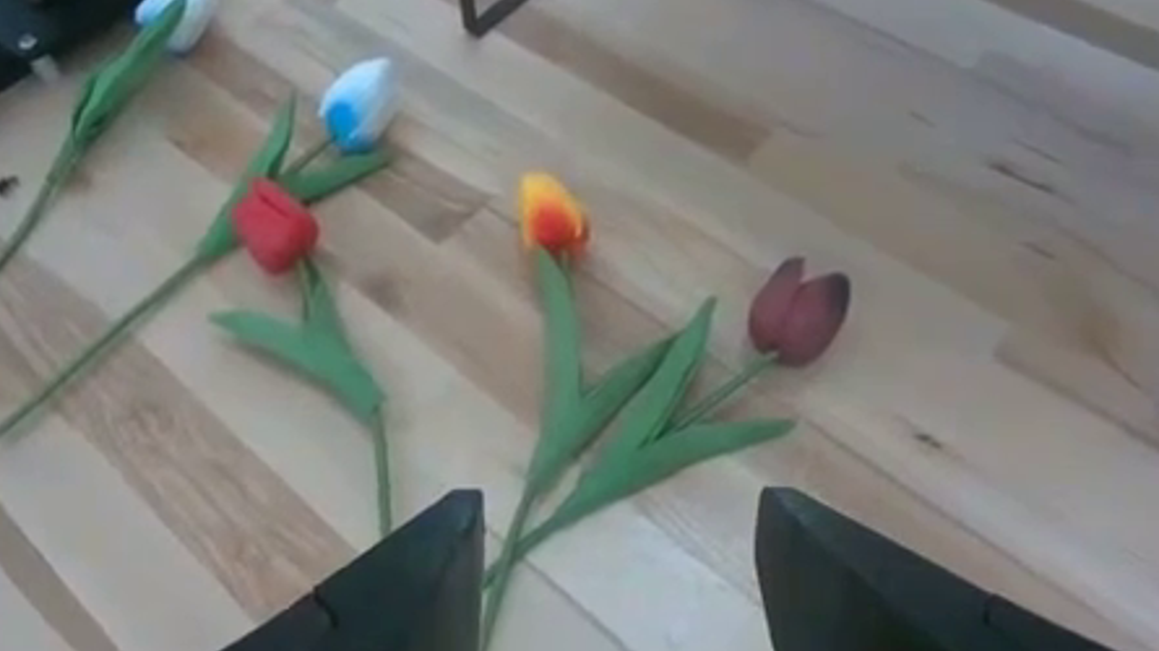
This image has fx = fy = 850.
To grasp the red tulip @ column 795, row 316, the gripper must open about 1.4 in.
